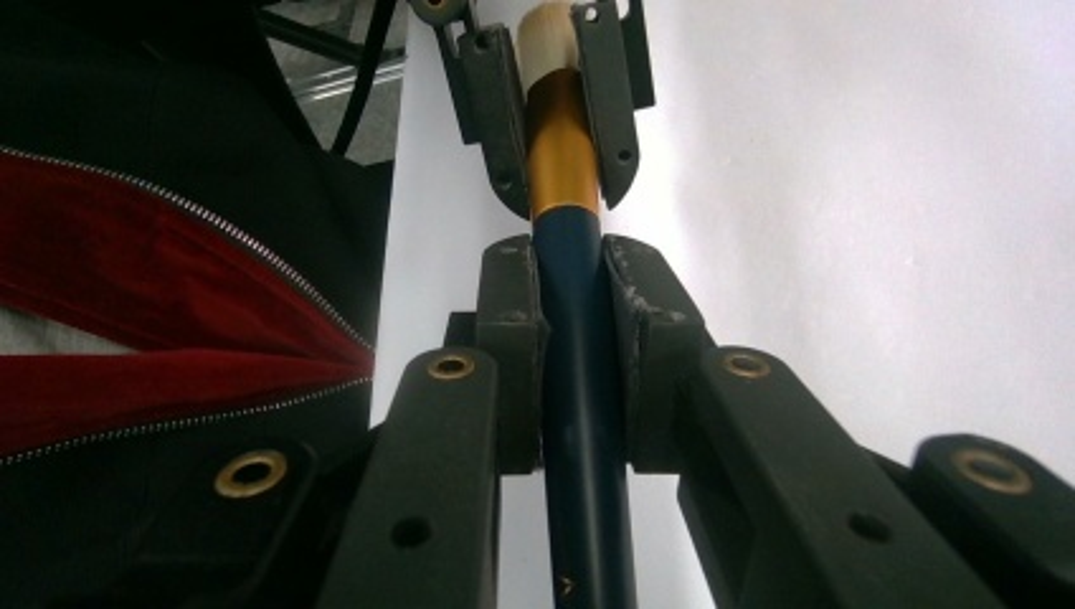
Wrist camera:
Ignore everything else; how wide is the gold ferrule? 1.3 centimetres
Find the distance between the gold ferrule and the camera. 10.6 centimetres
